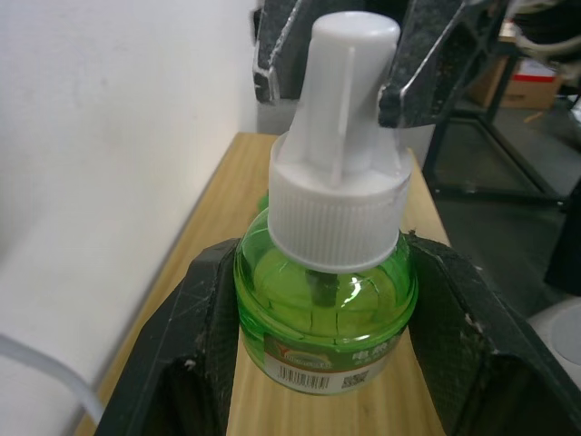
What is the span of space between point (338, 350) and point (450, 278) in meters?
0.03

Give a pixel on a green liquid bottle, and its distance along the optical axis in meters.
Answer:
[327,305], 0.068 meters

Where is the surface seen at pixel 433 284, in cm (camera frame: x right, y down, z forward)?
(2.9, 1.4, 7.3)

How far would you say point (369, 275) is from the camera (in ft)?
0.23

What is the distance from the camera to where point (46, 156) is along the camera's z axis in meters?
0.19

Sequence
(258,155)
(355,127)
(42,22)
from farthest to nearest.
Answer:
(258,155) > (42,22) > (355,127)

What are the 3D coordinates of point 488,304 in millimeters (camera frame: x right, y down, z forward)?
(35, 16, 63)

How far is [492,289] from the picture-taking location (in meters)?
0.07

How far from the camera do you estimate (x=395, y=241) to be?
0.07m

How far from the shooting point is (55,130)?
19.6 cm

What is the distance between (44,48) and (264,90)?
0.17 meters

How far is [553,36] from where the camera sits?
214mm

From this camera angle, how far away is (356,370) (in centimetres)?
7.4

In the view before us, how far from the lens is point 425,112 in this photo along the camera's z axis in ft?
0.20

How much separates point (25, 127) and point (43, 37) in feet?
0.15

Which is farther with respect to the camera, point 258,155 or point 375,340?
point 258,155

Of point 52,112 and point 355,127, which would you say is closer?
point 355,127

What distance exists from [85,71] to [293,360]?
0.22 meters

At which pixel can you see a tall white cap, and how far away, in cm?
(350, 83), 5.4 cm
